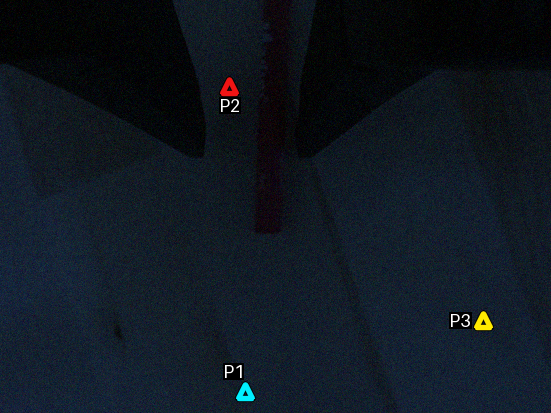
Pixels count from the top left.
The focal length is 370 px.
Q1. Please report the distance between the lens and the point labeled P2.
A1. roughly 98 mm

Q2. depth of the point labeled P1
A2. roughly 94 mm

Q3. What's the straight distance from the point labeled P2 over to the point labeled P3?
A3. roughly 85 mm

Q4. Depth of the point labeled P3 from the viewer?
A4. roughly 85 mm

